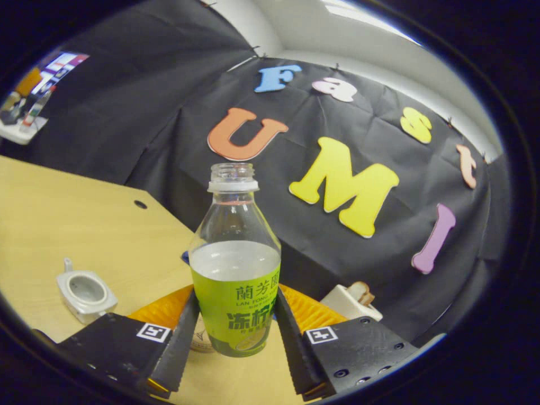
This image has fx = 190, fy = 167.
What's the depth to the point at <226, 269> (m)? 0.092 metres.
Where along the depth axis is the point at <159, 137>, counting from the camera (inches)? 32.5 inches.
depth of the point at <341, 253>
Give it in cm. 56.3 centimetres.
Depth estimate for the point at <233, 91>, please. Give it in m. 0.895 metres.
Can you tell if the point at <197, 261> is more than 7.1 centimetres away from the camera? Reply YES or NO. YES.
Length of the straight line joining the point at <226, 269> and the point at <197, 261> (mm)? 21 millimetres.
